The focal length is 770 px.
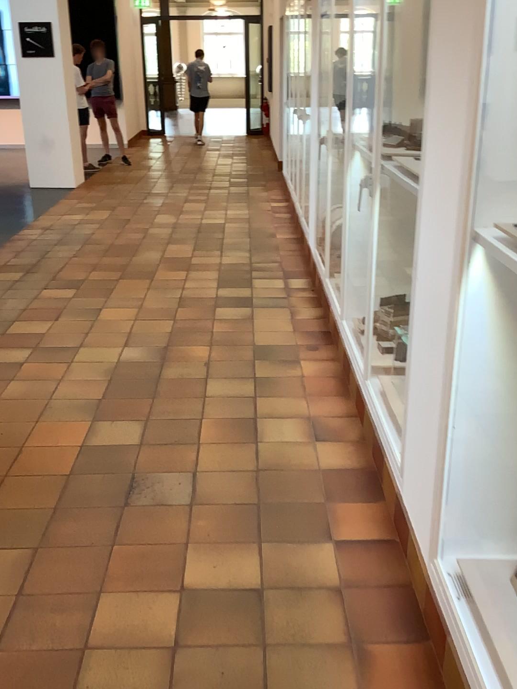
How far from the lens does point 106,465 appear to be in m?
3.18

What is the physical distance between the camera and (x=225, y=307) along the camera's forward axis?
4.98 metres

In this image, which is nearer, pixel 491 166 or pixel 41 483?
pixel 491 166

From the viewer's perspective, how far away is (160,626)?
2235mm

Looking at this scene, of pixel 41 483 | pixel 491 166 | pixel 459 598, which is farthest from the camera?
pixel 41 483

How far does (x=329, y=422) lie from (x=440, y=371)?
151cm

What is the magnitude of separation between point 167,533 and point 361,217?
2.31 metres

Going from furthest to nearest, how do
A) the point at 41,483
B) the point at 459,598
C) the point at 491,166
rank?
the point at 41,483, the point at 459,598, the point at 491,166

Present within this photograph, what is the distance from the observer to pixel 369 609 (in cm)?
231

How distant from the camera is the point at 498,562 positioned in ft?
7.08

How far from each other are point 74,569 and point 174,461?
79 centimetres

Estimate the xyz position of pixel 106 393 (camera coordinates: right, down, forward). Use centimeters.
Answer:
(-76, 25, 385)

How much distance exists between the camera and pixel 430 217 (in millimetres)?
2019

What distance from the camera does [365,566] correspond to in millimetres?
2508

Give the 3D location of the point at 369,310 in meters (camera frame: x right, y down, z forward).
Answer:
(0.60, -0.18, 4.19)

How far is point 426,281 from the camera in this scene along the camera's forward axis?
2.06m

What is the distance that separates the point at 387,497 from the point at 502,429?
2.94ft

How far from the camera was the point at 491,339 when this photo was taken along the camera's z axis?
207 cm

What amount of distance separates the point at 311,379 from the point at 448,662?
2121 millimetres

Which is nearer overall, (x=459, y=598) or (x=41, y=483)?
(x=459, y=598)

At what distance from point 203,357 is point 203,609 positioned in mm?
2084

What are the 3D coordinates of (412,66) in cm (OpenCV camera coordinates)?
(75, -136, 379)
